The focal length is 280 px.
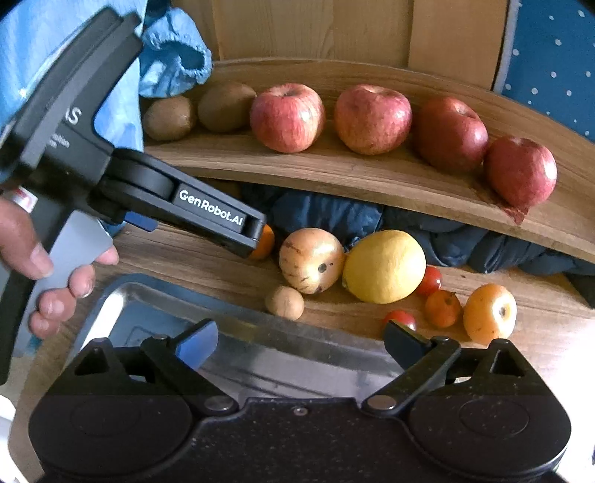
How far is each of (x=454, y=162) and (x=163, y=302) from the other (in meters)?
0.266

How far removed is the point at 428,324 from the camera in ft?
0.663

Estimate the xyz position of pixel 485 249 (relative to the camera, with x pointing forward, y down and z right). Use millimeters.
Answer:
(215, -7, 167)

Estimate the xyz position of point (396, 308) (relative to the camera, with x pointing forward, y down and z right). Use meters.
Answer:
(0.214, 0.042, 0.076)

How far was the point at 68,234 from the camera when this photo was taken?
0.102 m

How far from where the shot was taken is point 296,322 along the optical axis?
19.5 centimetres

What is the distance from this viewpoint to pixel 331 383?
179 mm

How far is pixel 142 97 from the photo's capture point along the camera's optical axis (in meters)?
0.230

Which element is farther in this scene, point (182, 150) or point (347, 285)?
point (182, 150)

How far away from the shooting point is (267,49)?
23.7cm

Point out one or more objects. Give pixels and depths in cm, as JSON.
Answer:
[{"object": "larger orange fruit", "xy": [490, 312], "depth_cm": 16.8}, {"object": "lemon", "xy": [384, 265], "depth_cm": 18.5}, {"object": "walnut", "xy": [285, 301], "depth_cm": 20.0}, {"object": "metal tray", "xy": [238, 316], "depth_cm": 19.8}, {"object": "pale streaked fruit", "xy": [311, 260], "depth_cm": 19.5}]

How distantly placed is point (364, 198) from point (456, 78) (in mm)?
161

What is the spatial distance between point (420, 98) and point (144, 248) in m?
0.313

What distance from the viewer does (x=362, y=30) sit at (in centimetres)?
19.7

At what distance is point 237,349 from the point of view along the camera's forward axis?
19.5 cm

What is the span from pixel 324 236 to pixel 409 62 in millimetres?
191

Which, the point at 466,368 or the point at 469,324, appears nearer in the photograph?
the point at 466,368

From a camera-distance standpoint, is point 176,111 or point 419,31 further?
point 176,111
